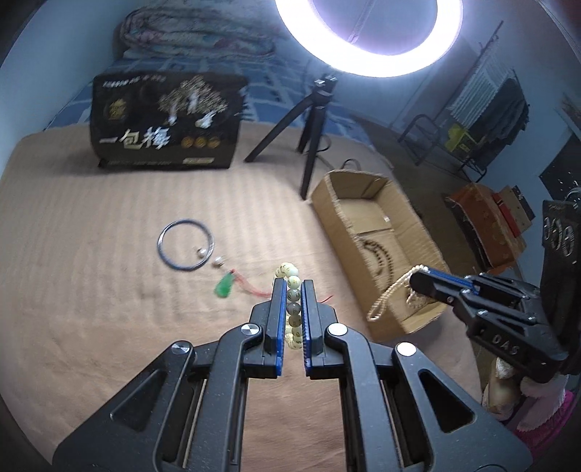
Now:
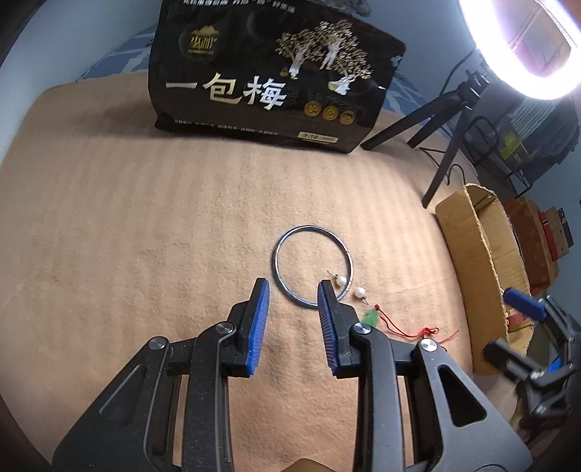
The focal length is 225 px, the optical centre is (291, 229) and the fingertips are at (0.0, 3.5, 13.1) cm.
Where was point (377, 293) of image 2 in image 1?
[235, 262]
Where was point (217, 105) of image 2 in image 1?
[130, 150]
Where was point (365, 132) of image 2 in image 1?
[233, 149]
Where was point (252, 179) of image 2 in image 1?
[153, 195]
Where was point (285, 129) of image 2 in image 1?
[176, 159]
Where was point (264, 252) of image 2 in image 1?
[154, 238]
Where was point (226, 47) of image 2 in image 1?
[131, 111]
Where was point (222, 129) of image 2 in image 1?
[136, 165]
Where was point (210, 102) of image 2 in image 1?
[125, 149]
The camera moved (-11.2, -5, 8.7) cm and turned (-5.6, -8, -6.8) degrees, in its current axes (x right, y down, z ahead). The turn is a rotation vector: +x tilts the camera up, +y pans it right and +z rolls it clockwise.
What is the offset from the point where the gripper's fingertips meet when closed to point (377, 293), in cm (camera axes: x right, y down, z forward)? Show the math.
In image 1: (235, 262)
Lens distortion: too large to triangulate
Depth: about 18.7 cm
Right of the camera: about 7.8 cm
Down from the camera: about 5.8 cm
Offset = (right, down, depth) - fingertips = (7.8, 5.8, 18.7) - (0.0, 3.5, 13.1) = (7.8, 2.3, 5.6) cm
Between the fingers? no
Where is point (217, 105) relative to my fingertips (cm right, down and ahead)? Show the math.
In image 1: (130, 150)
Lens distortion: too large to triangulate
Depth: about 17.4 cm
Right of the camera: about -6.8 cm
Down from the camera: about -11.3 cm
Offset = (right, down, depth) - fingertips = (-6.8, -11.3, 17.4) - (0.0, 3.5, 13.1) = (-6.8, -14.8, 4.3) cm
Between the fingers? no
